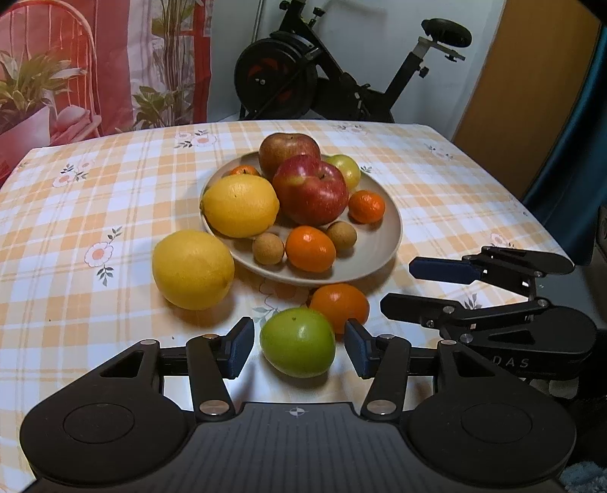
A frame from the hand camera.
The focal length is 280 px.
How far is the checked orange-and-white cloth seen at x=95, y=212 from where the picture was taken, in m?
Approximately 0.250 m.

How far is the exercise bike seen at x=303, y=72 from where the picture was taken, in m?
Approximately 1.098 m.

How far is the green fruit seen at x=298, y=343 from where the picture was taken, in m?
Approximately 0.147 m.

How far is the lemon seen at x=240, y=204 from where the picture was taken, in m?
Approximately 0.219 m.

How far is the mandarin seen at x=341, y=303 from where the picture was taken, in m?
Approximately 0.191 m.

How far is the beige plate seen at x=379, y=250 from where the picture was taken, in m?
Approximately 0.259 m.

